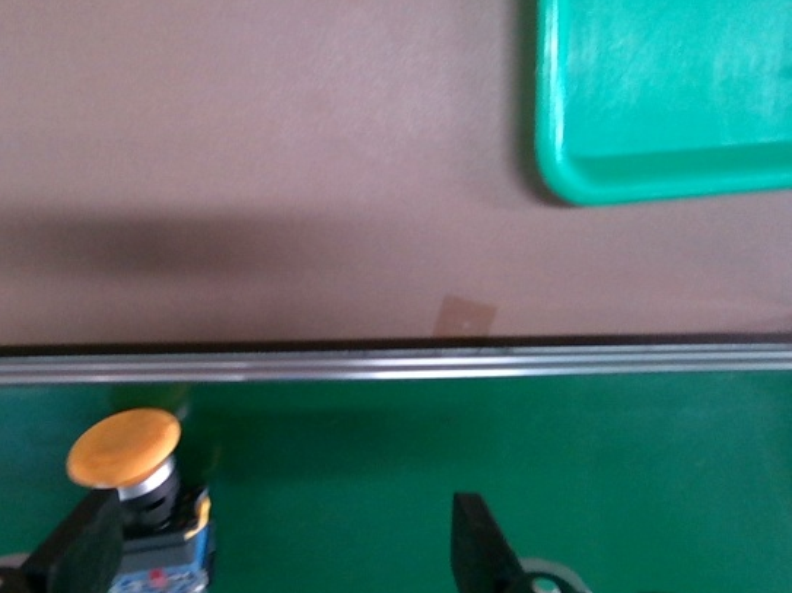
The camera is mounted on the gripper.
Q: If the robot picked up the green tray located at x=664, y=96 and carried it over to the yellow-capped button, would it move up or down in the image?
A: down
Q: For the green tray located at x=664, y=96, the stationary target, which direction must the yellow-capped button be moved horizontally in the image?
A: right
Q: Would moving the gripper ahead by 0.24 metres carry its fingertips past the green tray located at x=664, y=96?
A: yep
